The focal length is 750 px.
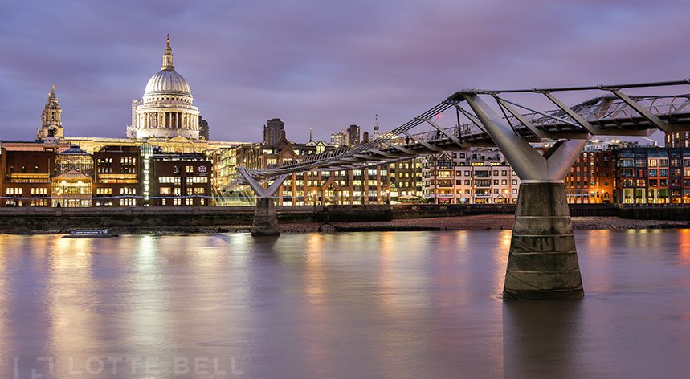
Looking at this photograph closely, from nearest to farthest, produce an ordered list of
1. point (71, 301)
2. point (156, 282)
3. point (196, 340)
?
1. point (196, 340)
2. point (71, 301)
3. point (156, 282)

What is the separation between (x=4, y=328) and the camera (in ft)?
110

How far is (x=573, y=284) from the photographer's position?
3348cm

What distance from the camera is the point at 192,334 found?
102ft

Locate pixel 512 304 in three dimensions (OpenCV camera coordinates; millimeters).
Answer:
(7698, 5309, 34196)

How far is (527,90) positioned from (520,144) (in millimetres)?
2566

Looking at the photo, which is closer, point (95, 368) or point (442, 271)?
point (95, 368)

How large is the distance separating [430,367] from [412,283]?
80.8 ft

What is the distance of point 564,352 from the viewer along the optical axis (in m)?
26.3

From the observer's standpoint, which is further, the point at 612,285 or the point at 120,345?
the point at 612,285

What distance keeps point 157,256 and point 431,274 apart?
29173 millimetres

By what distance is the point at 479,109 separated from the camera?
109ft

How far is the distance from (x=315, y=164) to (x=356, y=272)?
1008 inches

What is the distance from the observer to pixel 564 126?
105 feet

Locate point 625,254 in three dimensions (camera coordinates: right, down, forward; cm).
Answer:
(2660, 614, 7006)

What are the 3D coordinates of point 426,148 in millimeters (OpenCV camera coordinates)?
(5541, -2741, 50168)

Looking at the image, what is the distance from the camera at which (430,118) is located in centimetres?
5044

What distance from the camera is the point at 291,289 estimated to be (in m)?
46.3

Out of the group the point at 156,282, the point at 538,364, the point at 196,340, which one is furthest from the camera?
the point at 156,282

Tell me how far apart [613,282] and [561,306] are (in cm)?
1656

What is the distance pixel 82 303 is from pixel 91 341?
1234 cm

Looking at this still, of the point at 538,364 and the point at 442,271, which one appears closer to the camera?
the point at 538,364

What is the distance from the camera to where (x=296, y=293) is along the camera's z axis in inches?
1744
